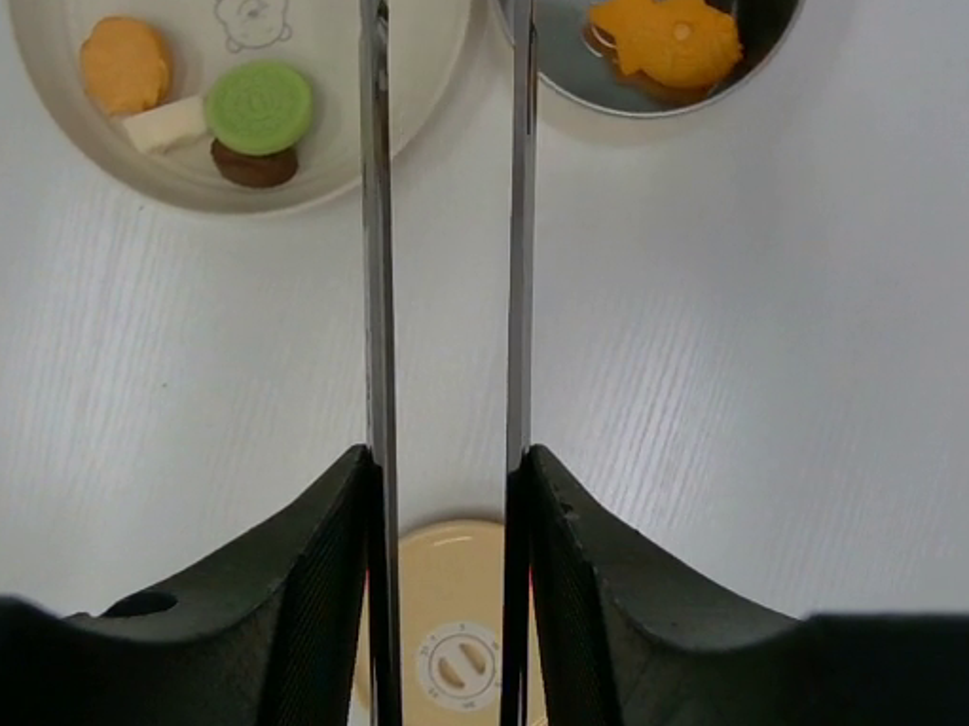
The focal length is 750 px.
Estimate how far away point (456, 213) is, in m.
0.33
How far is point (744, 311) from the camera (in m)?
0.33
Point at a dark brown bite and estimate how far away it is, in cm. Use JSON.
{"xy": [268, 171], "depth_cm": 32.0}
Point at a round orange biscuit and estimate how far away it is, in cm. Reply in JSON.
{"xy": [126, 52], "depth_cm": 31.4}
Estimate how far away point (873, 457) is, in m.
0.34
